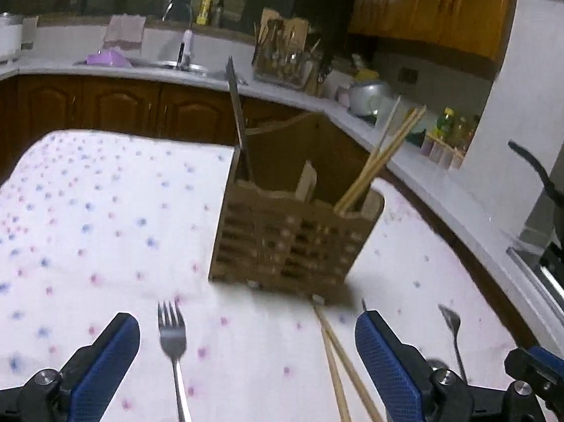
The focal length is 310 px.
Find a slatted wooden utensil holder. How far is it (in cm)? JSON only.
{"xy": [277, 240], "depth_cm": 29.2}
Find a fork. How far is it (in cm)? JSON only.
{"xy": [169, 316], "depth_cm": 26.7}
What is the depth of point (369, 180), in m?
0.297
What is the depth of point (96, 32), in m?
1.361
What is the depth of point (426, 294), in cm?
39.2
